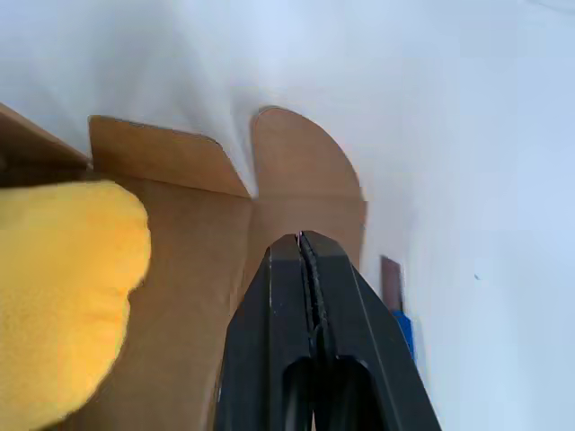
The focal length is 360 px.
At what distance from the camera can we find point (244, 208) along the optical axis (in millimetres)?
168

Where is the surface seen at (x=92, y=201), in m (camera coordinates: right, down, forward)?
(-0.072, -0.005, 0.134)

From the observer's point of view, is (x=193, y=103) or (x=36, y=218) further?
(x=193, y=103)

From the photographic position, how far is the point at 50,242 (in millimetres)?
120

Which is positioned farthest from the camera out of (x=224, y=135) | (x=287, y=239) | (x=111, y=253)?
(x=224, y=135)

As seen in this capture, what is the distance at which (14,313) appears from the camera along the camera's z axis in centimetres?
11.5

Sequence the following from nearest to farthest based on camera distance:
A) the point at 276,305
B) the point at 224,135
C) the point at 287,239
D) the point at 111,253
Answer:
the point at 276,305
the point at 287,239
the point at 111,253
the point at 224,135

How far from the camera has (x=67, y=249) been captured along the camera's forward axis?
123mm

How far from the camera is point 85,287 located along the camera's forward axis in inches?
4.83

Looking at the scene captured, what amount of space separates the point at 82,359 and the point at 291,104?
0.16 meters

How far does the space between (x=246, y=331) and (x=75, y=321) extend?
0.287 ft

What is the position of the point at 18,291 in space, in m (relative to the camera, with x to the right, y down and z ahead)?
(-0.088, 0.026, 0.117)

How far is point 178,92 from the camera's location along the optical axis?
20.4 centimetres

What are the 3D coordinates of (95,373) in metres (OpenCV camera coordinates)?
(-0.065, 0.055, 0.121)

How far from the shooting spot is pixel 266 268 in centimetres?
7.4

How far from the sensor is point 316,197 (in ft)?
0.59

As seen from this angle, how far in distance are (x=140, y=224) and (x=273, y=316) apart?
3.93 inches

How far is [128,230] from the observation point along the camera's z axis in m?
0.14

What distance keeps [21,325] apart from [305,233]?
10.2 centimetres

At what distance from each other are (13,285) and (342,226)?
134 mm

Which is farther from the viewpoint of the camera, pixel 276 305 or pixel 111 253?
pixel 111 253

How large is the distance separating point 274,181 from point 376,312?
0.413 ft

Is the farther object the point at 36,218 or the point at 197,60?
the point at 197,60
